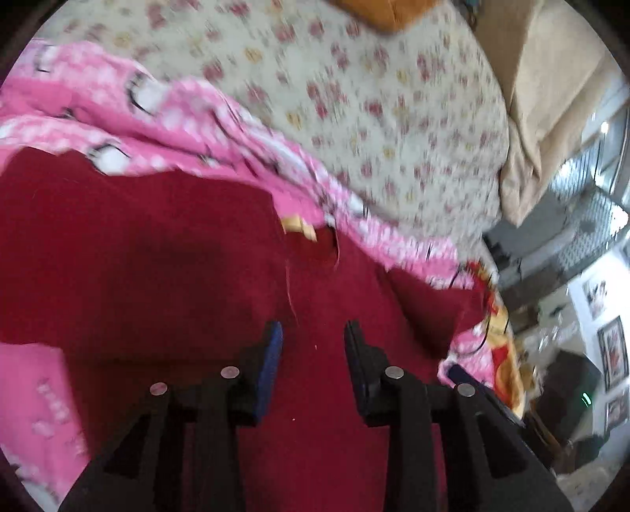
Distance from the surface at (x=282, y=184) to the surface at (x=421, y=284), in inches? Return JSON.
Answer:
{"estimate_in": 9.1}
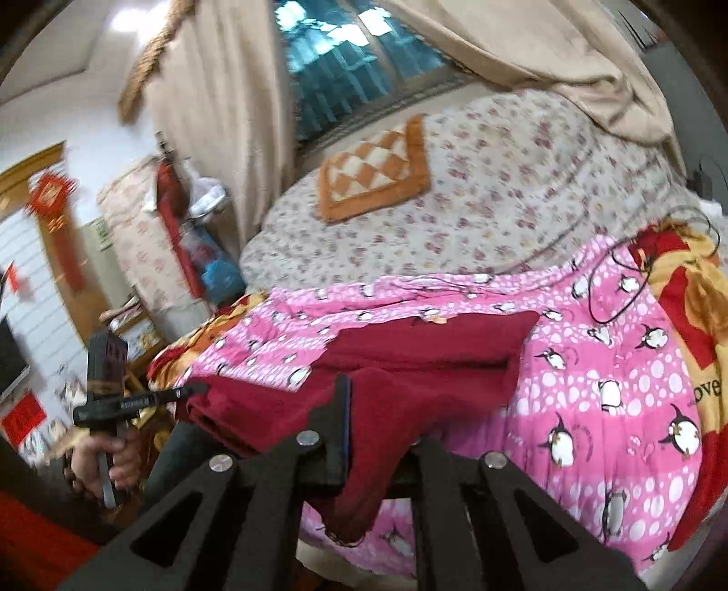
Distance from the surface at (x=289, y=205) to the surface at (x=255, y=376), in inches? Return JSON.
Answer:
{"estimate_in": 27.4}
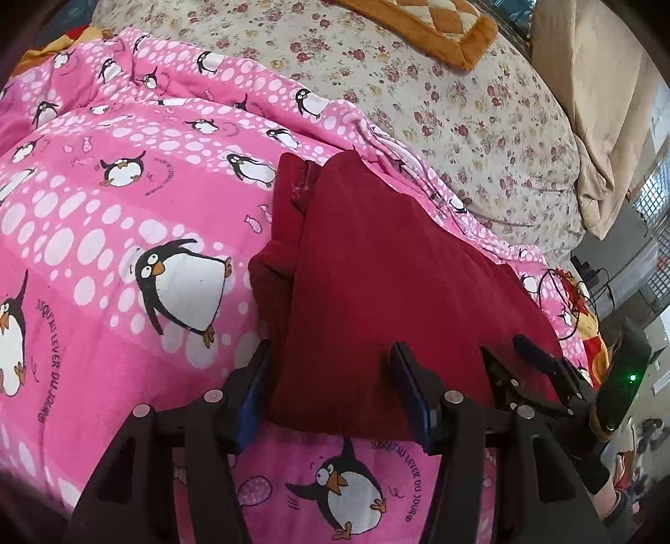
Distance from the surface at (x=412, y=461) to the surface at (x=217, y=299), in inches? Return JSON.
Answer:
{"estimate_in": 5.3}
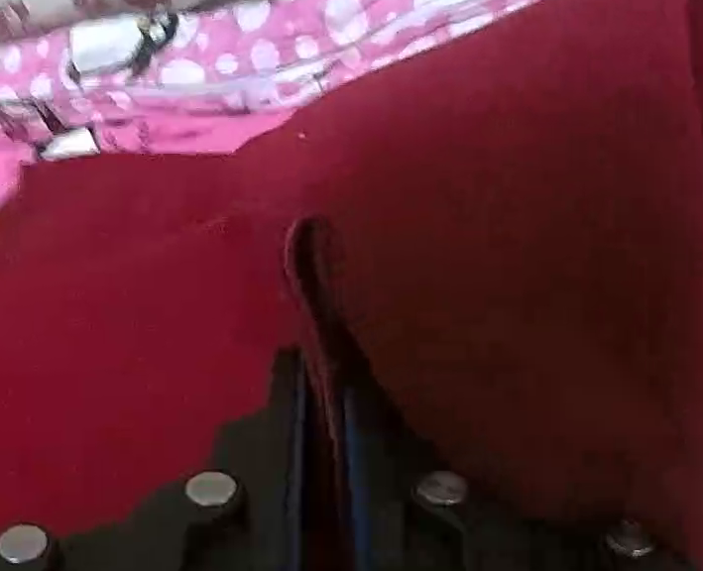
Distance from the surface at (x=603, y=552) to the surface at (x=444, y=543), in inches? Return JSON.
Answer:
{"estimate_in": 0.9}
